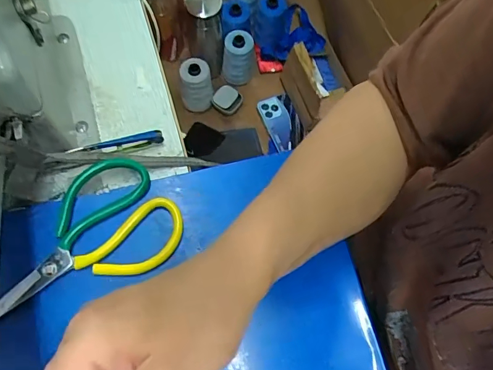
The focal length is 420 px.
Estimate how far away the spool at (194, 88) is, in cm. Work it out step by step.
Edge pixels: (190, 57), (200, 112)
Actual size ≈ 11.3 cm
Size in the image = √((200 − 190)² + (112 − 57)²) = 56 px
Distance from the camera = focal length × actual size ÷ size in the image = 420 × 11.3 ÷ 56 = 84.8 cm
